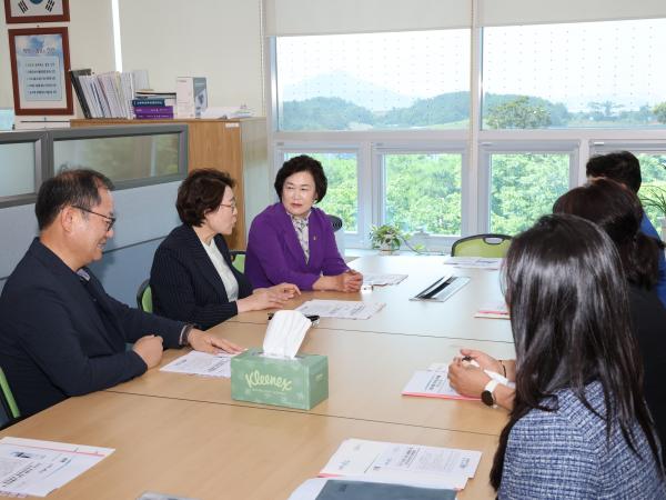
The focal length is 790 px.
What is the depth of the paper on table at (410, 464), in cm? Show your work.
Endpoints: (330, 457), (476, 471)
Actual size ≈ 32.6 cm
Apparent size = sqrt((476 - 330)^2 + (471 - 457)^2) = 147 px
Distance from the camera = focal length * actual size / apparent size = 790 * 32.6 / 147 = 175.2 cm
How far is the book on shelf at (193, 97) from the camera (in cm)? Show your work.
Endpoints: (191, 76), (191, 118)
Actual size ≈ 29.0 cm
Apparent size = 118 - 76 = 42 px
Distance from the camera = focal length * actual size / apparent size = 790 * 29.0 / 42 = 545.5 cm
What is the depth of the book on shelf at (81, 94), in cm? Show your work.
Endpoints: (84, 68), (85, 118)
Actual size ≈ 35.9 cm
Apparent size = sqrt((85 - 84)^2 + (118 - 68)^2) = 50 px
Distance from the camera = focal length * actual size / apparent size = 790 * 35.9 / 50 = 567.2 cm
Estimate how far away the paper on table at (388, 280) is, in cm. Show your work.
Endpoints: (363, 277), (407, 277)
Actual size ≈ 21.3 cm
Apparent size = 407 - 363 = 44 px
Distance from the camera = focal length * actual size / apparent size = 790 * 21.3 / 44 = 382.4 cm
